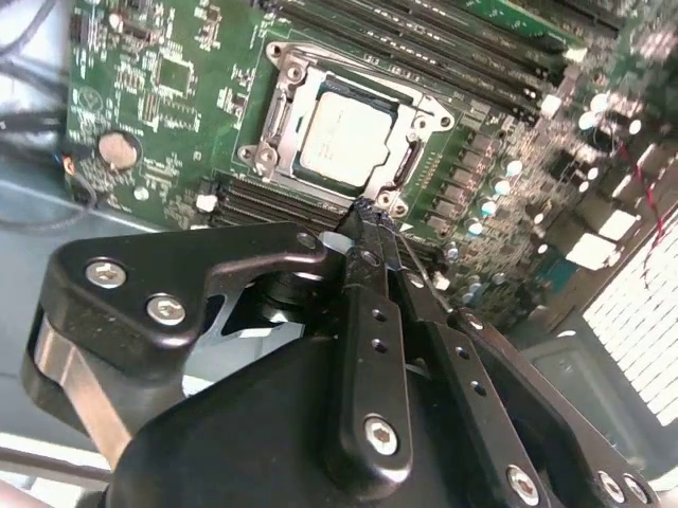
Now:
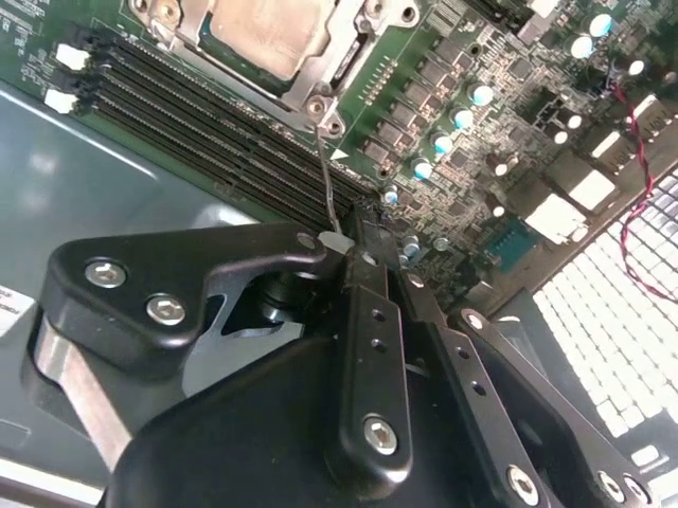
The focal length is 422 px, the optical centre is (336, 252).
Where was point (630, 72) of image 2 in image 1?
[631, 131]
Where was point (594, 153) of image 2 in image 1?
[613, 195]
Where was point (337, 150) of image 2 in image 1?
[404, 224]
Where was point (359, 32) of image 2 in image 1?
[410, 141]
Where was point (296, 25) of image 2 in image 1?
[363, 148]
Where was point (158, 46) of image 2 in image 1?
[262, 179]
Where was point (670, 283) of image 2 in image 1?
out of view
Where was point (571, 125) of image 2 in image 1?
[590, 176]
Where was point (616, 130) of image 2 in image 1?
[628, 175]
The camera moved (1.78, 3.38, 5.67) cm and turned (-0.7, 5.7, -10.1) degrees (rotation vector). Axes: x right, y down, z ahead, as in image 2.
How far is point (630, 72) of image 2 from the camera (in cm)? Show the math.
Same point in image 1: (631, 131)
Lens distortion: small
With the camera's turn undone = (631, 131) rotated by (0.7, -5.7, 10.1) degrees = (589, 180)
Shift in y = 180 − 72 = 108 px
Pixels from centre = 180 − 252 = -72 px
Depth = (focal length × move down − pixels from centre × move ahead) ÷ shift = (422 × 3.38 − (-72) × 5.67) ÷ 108 = (1426.36 − (-408.24)) ÷ 108 = 1834.6 ÷ 108 = 17.0 cm
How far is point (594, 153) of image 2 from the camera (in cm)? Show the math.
Same point in image 1: (613, 195)
Lens distortion: small
With the camera's turn undone = (613, 195) rotated by (0.7, -5.7, 10.1) degrees = (563, 236)
Shift in y = 236 − 153 = 83 px
Pixels from centre = 236 − 252 = -16 px
Depth = (focal length × move down − pixels from centre × move ahead) ÷ shift = (422 × 3.38 − (-16) × 5.67) ÷ 83 = (1426.36 − (-90.72)) ÷ 83 = 1517.08 ÷ 83 = 18.3 cm
